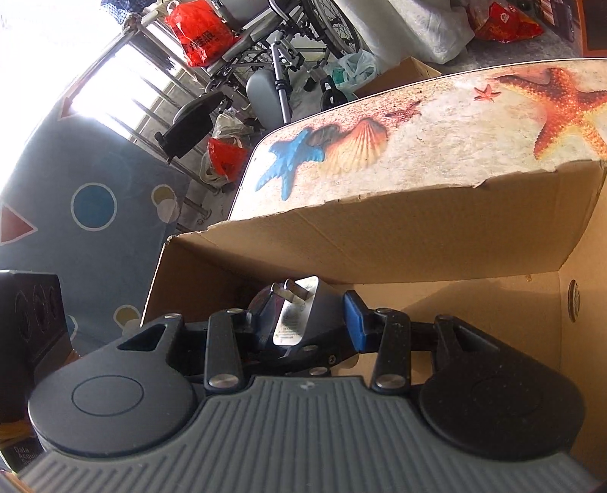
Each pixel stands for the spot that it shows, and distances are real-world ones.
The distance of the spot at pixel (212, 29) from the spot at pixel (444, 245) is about 127.0 centimetres.
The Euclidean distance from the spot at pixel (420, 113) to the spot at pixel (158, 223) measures 128.4 centimetres.
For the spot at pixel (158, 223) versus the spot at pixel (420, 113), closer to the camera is the spot at pixel (420, 113).
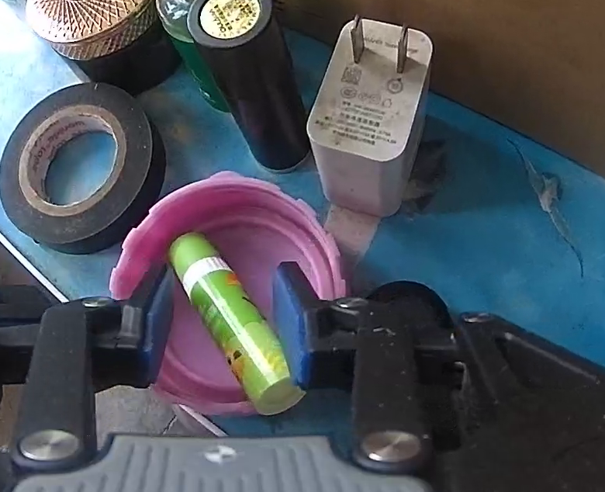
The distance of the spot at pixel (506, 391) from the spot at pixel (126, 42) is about 18.2 centimetres.
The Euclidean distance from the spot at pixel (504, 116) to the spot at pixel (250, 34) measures 10.5 centimetres.
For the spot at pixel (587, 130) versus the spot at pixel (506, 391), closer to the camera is the spot at pixel (506, 391).
